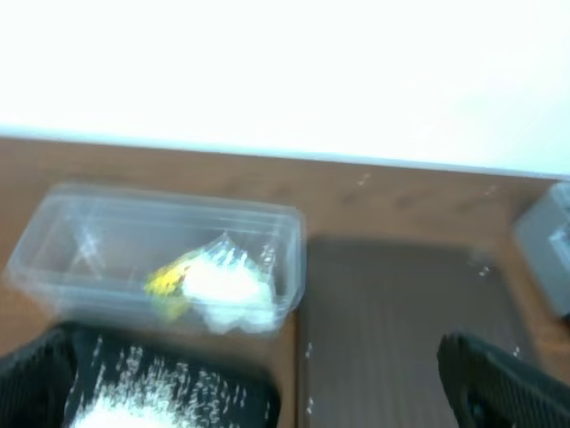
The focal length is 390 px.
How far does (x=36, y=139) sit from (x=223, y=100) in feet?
1.165

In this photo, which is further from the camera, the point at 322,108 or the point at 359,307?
the point at 322,108

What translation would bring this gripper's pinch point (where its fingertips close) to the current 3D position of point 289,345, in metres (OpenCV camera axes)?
(0.011, 0.127, 0.378)

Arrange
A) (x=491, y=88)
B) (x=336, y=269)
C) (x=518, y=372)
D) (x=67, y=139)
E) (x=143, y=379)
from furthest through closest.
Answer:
1. (x=67, y=139)
2. (x=491, y=88)
3. (x=336, y=269)
4. (x=143, y=379)
5. (x=518, y=372)

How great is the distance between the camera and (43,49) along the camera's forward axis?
551 millimetres

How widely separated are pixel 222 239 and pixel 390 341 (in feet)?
0.821

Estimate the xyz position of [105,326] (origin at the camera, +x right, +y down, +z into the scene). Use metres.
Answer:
(-0.218, 0.136, 0.451)

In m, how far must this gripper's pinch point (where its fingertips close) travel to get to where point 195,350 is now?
0.394

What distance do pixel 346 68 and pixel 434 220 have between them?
0.282 meters

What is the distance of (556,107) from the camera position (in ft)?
2.114

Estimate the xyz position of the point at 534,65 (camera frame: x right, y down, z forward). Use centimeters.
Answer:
(36.9, -21.9, 59.0)

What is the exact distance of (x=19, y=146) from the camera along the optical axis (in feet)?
2.125

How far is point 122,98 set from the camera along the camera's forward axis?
0.613 m

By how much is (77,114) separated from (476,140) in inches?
27.22

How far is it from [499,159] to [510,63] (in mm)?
197

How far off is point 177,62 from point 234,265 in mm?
318

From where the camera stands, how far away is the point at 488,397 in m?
0.081

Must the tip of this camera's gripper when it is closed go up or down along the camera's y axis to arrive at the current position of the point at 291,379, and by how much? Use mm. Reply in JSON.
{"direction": "down", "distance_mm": 158}

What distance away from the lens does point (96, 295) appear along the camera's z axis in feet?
1.276

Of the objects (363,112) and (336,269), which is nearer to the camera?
(336,269)

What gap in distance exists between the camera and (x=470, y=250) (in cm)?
60.6

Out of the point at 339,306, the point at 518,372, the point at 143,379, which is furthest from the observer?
the point at 339,306

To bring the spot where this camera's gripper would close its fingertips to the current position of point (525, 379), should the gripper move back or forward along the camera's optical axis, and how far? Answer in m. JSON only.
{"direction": "back", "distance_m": 0.024}

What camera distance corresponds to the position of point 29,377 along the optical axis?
73 mm

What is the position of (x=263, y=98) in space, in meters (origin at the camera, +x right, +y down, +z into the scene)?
(-0.036, -0.186, 0.619)

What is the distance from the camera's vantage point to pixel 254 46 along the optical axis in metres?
0.556
